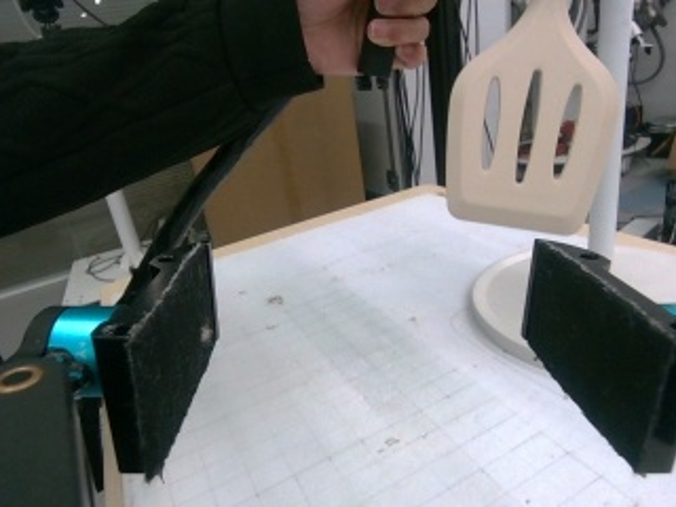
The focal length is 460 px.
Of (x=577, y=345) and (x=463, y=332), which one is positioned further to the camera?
(x=463, y=332)

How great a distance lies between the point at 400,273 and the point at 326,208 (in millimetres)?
1654

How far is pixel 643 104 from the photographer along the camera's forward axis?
2927 mm

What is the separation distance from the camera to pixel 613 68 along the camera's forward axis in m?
0.320

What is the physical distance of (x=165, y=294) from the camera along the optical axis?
0.076 meters

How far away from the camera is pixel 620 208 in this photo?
7.281 feet

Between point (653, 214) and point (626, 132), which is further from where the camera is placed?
point (626, 132)

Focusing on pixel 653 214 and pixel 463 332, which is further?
pixel 653 214

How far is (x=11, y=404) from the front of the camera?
0.053 metres

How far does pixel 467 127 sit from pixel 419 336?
0.701 feet

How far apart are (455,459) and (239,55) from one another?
27.6 centimetres

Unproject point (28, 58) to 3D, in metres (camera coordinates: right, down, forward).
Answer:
(-0.186, -0.118, 0.268)

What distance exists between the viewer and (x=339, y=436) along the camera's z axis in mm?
305

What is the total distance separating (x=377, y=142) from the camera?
2.392m

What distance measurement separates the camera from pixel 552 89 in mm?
221

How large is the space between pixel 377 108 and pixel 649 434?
236.9 centimetres

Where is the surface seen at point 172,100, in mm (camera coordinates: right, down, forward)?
(-103, -95, 281)

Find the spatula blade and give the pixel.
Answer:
[529,117]
